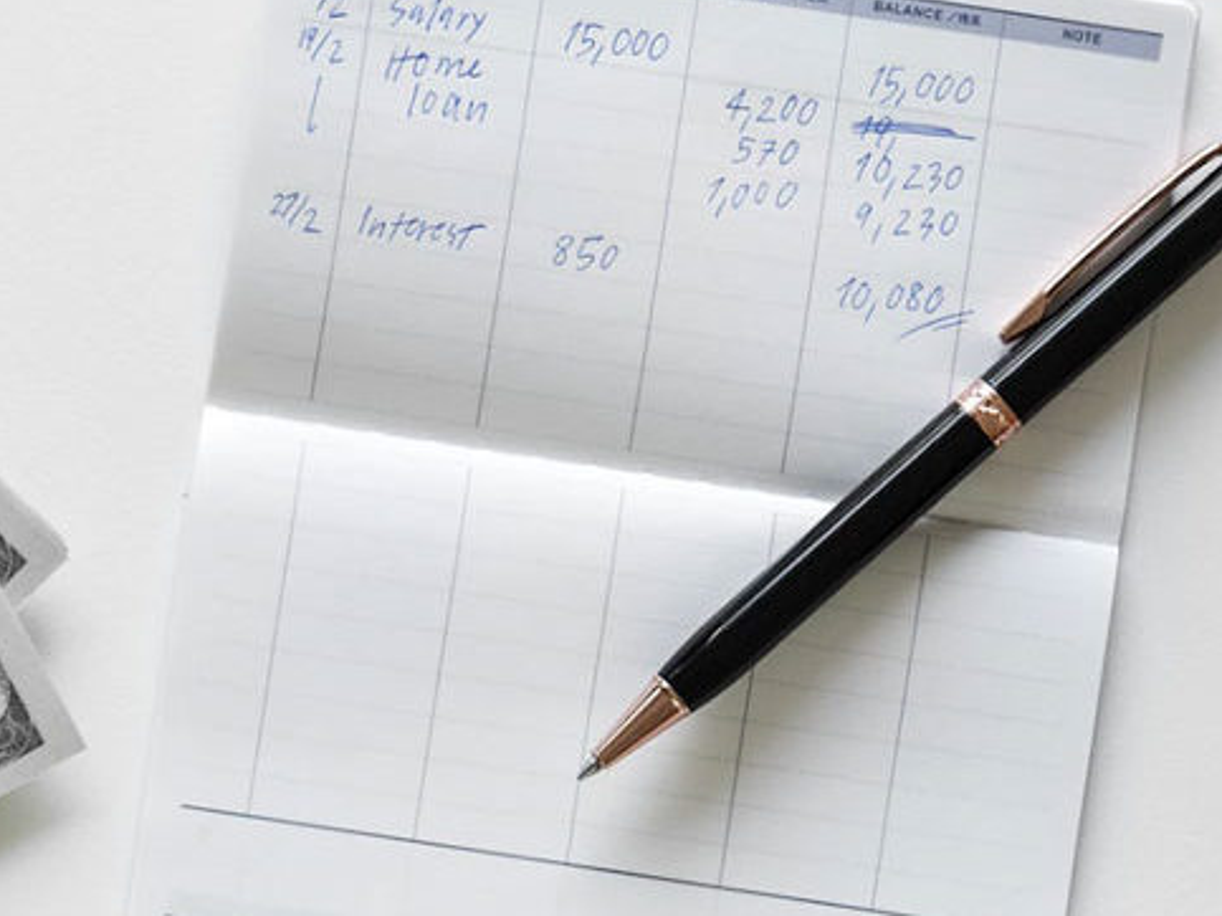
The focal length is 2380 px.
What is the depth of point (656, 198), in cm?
38.1
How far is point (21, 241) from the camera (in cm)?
38.5
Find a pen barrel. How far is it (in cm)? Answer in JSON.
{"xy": [826, 555], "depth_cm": 36.8}
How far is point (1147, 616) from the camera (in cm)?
38.5
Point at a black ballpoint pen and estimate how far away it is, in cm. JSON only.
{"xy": [967, 423], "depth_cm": 36.9}
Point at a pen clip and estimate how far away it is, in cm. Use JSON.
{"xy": [1109, 246], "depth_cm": 37.7}
